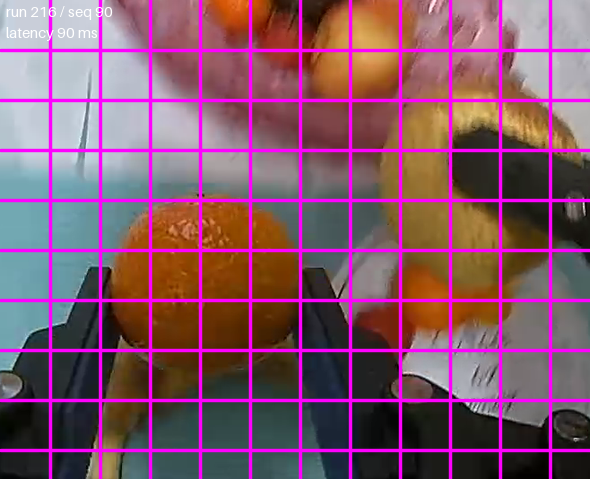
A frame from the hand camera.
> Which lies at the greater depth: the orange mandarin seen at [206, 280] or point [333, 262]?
point [333, 262]
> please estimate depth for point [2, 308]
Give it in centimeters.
23.5 cm
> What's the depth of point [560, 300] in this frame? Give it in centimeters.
34.8 cm
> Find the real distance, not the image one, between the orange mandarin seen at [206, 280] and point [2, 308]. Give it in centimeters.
17.9 cm
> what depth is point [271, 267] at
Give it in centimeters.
11.3 cm
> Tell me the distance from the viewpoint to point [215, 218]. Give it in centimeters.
11.2 cm
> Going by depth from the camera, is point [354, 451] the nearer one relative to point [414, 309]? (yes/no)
yes
